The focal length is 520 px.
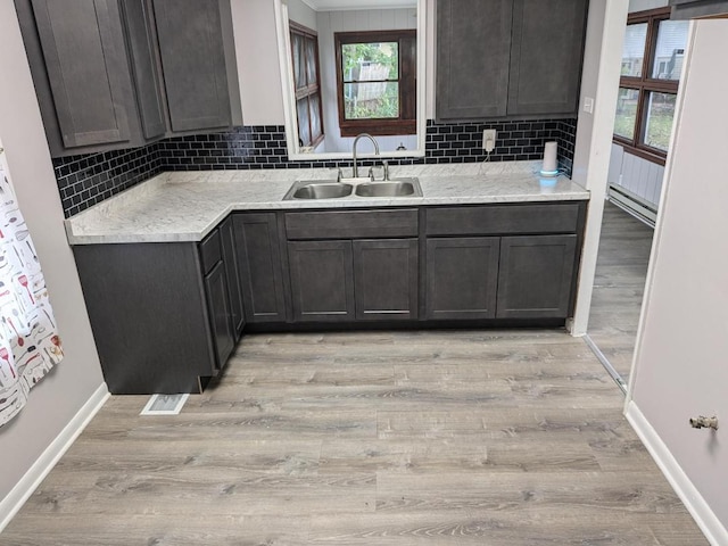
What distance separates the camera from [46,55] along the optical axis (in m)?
2.01

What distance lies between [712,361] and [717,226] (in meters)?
0.45

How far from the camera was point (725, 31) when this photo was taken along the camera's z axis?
5.40ft

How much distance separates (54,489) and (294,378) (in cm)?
114

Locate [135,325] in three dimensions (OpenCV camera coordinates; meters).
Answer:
(-1.09, 0.25, 2.50)

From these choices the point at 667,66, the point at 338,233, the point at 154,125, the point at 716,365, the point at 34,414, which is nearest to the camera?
the point at 716,365

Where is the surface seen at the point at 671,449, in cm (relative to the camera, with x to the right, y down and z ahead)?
(118, 68, 199)

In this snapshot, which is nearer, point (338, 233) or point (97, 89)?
point (97, 89)

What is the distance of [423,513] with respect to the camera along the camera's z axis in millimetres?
1869

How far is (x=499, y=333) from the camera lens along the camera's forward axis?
312 centimetres

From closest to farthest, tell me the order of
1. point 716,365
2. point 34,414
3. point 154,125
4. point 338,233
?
point 716,365 < point 34,414 < point 154,125 < point 338,233

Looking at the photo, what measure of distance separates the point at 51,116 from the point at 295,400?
5.30 feet

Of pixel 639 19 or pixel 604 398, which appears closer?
pixel 604 398

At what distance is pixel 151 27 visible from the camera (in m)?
2.44

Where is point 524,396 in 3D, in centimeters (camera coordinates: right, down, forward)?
(78, 60, 252)

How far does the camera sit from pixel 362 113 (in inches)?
152

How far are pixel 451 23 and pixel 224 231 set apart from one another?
64.3 inches

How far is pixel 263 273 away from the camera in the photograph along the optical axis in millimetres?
3008

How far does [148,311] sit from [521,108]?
2.24 meters

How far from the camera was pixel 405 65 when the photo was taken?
3.49m

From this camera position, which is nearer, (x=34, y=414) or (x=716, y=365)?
(x=716, y=365)

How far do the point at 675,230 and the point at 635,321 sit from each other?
4.80ft

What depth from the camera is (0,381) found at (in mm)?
1814
